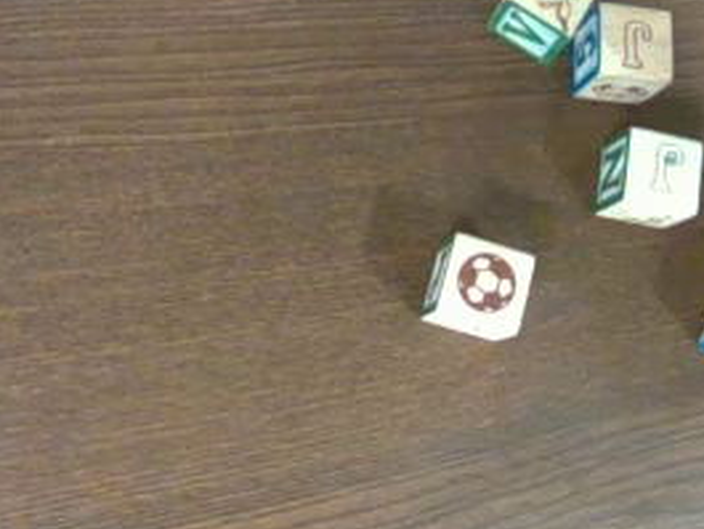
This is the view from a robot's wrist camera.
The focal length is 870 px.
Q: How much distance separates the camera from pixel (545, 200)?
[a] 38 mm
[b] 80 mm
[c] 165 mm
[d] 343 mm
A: d
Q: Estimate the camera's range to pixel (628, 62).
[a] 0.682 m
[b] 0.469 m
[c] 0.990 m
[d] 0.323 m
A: d
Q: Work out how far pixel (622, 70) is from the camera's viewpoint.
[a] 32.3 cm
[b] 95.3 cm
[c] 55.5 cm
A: a
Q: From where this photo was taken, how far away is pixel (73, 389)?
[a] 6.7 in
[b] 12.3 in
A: b
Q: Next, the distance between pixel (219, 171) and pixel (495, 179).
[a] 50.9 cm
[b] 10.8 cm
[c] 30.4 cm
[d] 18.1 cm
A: b
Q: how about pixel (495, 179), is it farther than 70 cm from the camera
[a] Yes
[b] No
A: b
